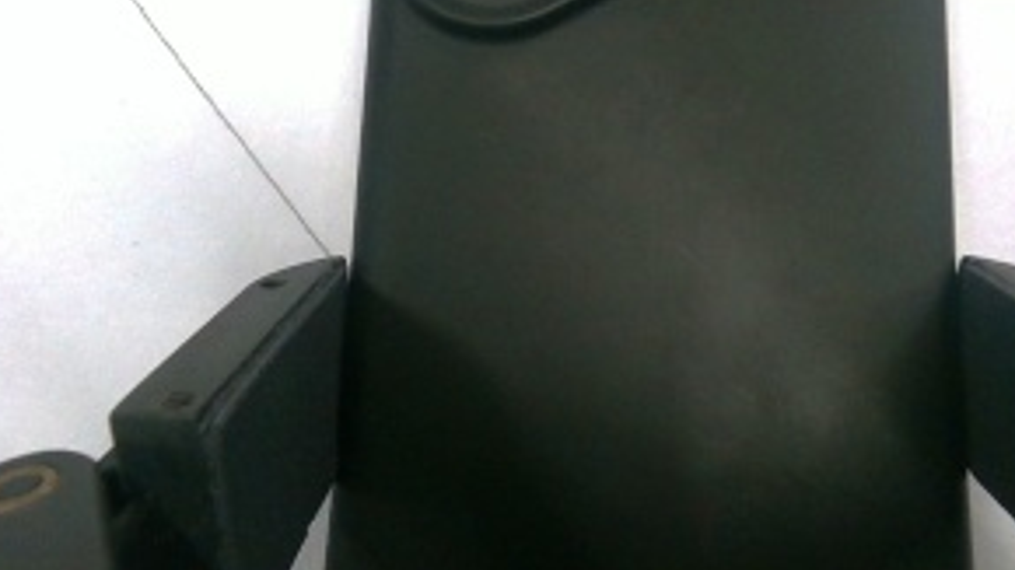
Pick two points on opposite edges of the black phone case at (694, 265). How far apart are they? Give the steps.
Actual size ≈ 6.8 cm
Opposite edges: (355, 265), (953, 265)
Size in pixels = 953 - 355 = 598 px
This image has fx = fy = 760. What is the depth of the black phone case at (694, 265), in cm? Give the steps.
Distance from the camera = focal length · actual size / size in pixels = 760 · 6.8 / 598 = 8.6 cm
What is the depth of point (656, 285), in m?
0.084
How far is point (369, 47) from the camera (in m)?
0.101
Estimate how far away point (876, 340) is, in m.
0.083
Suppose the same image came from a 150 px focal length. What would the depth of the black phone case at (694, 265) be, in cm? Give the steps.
Distance from the camera = focal length · actual size / size in pixels = 150 · 6.8 / 598 = 1.7 cm
